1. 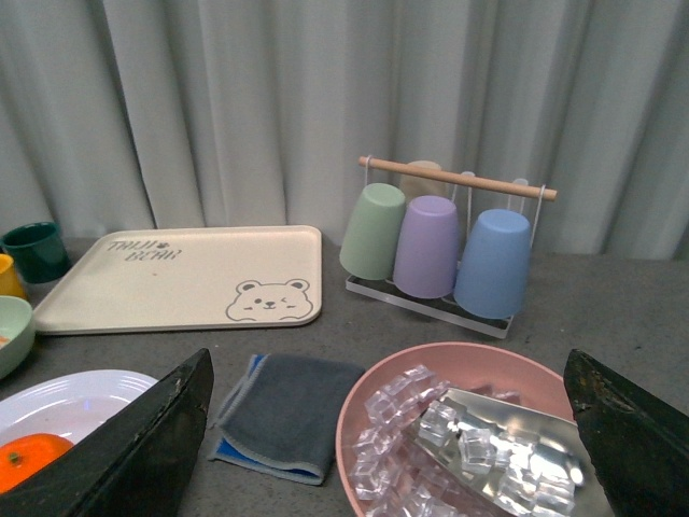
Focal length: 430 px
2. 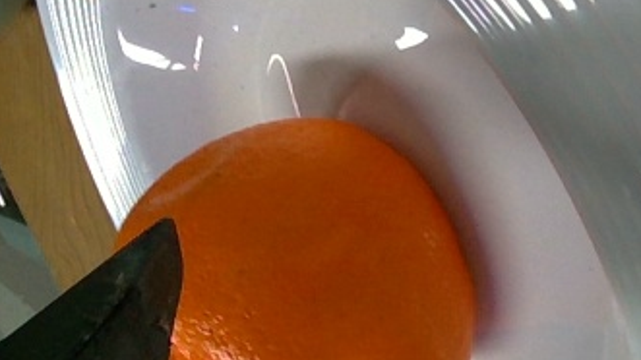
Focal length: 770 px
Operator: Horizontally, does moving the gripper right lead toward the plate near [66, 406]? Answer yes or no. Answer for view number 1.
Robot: no
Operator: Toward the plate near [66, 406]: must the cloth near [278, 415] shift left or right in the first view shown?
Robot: left
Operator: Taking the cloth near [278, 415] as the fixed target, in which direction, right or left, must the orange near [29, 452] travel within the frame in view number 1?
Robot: right
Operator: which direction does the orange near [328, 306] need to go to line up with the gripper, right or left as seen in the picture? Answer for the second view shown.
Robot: right
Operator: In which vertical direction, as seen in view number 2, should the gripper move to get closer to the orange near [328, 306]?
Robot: down
